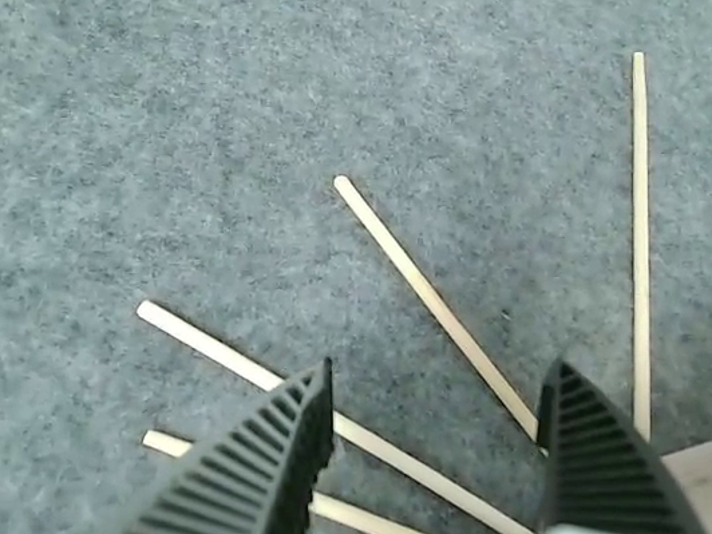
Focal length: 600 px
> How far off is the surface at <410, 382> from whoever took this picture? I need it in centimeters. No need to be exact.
Around 23 cm.
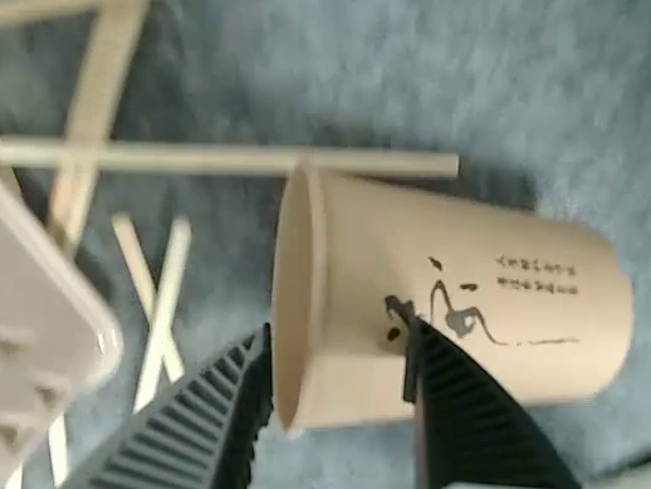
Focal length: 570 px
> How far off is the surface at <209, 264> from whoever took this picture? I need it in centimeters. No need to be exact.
Around 19 cm.
